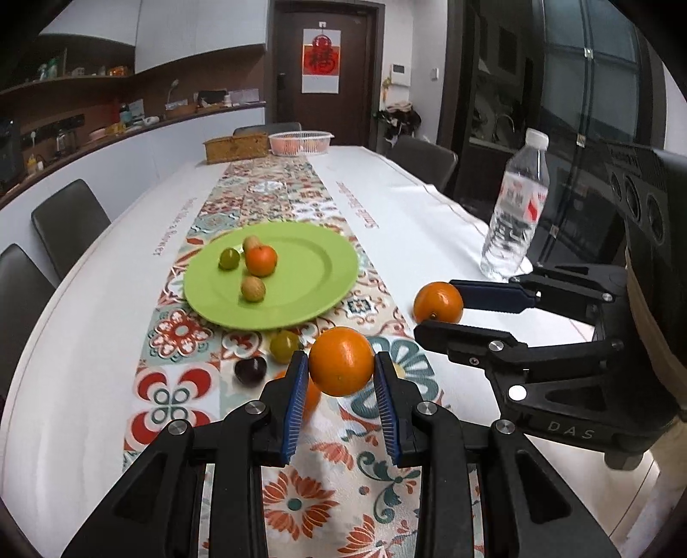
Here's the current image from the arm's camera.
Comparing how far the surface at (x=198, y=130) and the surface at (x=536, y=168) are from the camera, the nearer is the surface at (x=536, y=168).
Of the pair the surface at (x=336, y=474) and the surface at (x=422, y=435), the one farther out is the surface at (x=336, y=474).
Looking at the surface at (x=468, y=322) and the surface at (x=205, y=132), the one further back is the surface at (x=205, y=132).
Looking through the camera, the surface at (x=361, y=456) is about 16.7 centimetres away.
